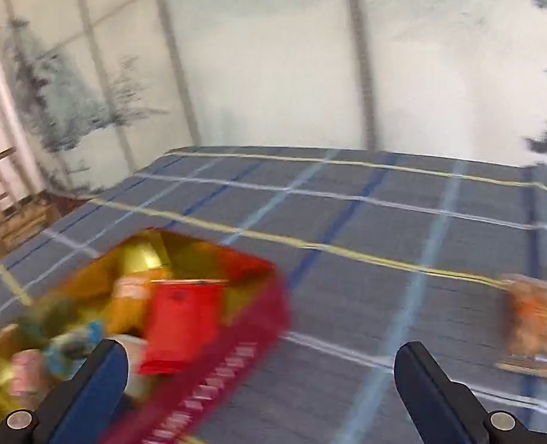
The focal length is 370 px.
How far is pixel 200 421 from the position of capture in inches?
8.14

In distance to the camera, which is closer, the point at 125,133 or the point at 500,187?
the point at 500,187

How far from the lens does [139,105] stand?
1.11 metres

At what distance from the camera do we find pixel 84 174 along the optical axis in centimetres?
154.6

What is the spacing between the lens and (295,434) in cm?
19.2

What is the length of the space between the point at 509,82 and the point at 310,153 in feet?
1.27

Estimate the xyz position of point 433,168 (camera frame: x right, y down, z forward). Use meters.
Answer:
(0.228, -0.078, 0.483)

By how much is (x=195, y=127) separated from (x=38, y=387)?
2.827ft

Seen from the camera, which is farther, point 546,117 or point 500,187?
point 546,117

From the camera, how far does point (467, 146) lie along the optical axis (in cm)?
61.7

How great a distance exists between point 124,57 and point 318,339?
1.12 meters

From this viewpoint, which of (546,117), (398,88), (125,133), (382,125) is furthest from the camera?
(125,133)

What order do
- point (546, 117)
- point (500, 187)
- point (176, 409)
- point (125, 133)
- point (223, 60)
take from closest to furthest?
point (176, 409)
point (500, 187)
point (546, 117)
point (223, 60)
point (125, 133)

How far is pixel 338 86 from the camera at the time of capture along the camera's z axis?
0.71m

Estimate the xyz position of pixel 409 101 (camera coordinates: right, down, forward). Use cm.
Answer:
(26.1, -23.3, 64.0)

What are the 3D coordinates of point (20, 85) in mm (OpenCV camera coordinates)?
(-1253, -707, 1417)

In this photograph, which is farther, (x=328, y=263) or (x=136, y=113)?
(x=136, y=113)

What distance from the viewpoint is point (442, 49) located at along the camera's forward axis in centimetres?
55.2

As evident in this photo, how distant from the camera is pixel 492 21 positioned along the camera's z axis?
0.47 meters

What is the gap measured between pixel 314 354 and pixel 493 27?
1.963 feet

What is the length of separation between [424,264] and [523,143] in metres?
0.44

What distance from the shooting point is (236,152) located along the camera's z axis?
0.69 metres

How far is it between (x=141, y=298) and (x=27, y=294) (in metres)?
0.22
